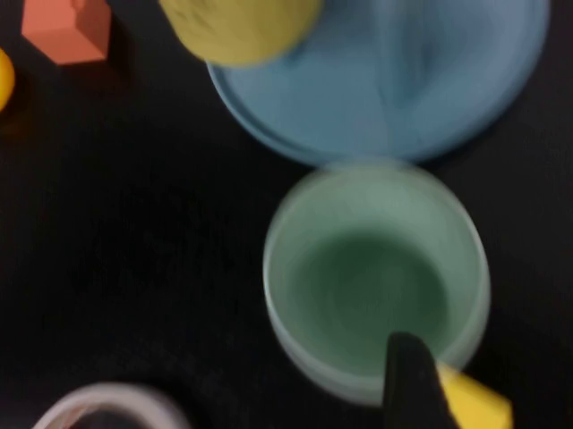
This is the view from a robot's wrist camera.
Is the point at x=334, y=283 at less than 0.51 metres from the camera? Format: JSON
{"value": true}
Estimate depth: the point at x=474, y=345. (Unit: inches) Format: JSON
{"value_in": 10.8}
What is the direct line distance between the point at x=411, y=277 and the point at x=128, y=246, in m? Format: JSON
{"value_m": 0.166}
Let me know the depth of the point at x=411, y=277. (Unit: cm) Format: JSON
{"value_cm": 27.9}
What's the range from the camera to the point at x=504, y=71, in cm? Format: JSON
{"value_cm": 30.1}
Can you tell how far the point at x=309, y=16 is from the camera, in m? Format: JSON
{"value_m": 0.278}
